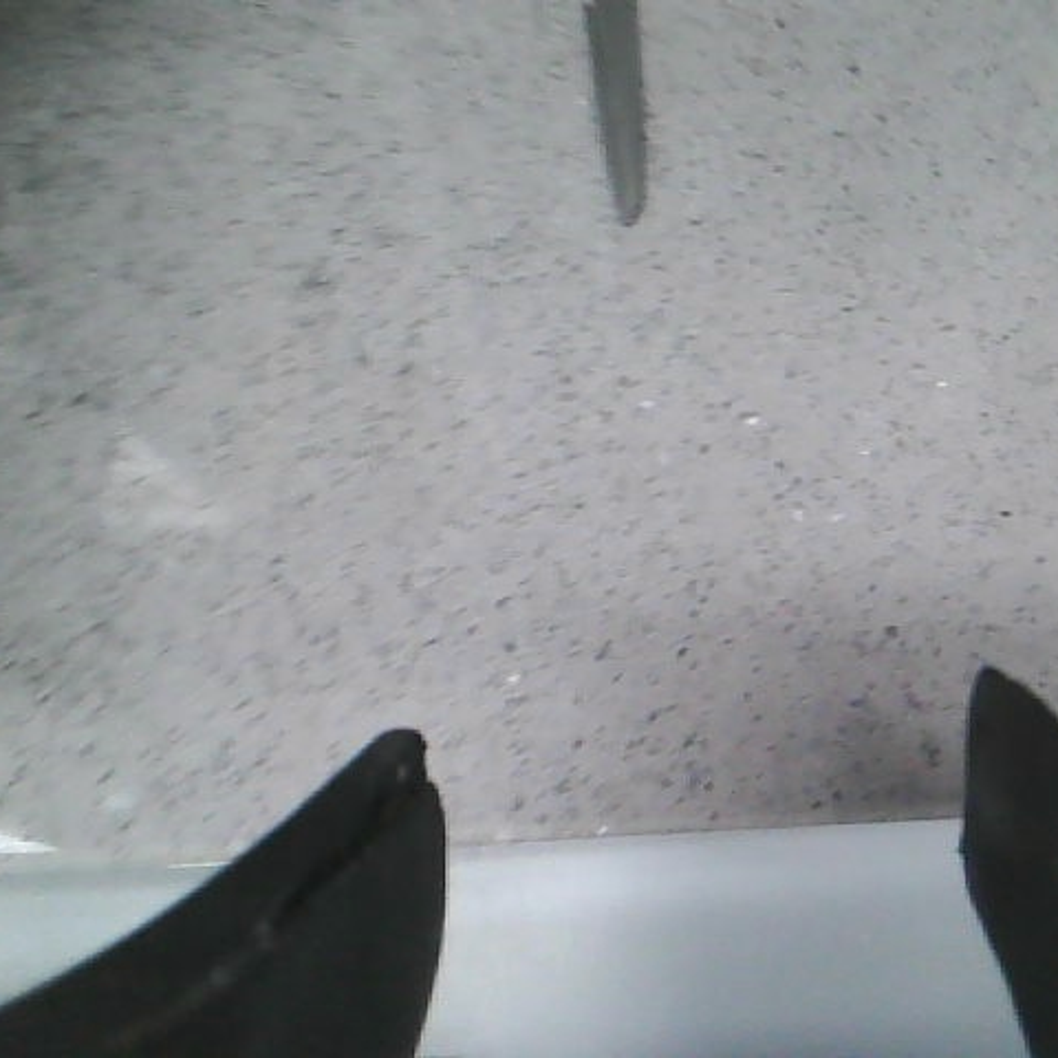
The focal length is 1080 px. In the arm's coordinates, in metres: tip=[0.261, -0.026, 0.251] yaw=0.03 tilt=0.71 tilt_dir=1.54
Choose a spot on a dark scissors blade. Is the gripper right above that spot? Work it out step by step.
Dark scissors blade: pixel (620, 113)
Spot straight below the gripper: (681, 857)
Error right in the image ~ -0.016 m
Error up in the image ~ 0.204 m
Image right, in the arm's axes = (cos(yaw), sin(yaw)) = (cos(0.03), sin(0.03)) = (1.000, 0.030)
Image up, in the arm's axes = (-sin(yaw), cos(yaw)) = (-0.030, 1.000)
Move = error right * image right + error up * image up = -0.016 * (1.000, 0.030) + 0.204 * (-0.030, 1.000) = (-0.022, 0.204) m
New position = tip + move = (0.261, -0.026) + (-0.022, 0.204) = (0.239, 0.178) m
Distance to move = sqrt((-0.022)**2 + 0.204**2) = 0.205 m
Lined up (within 0.02 m)? 0.205 >= 0.02, so no
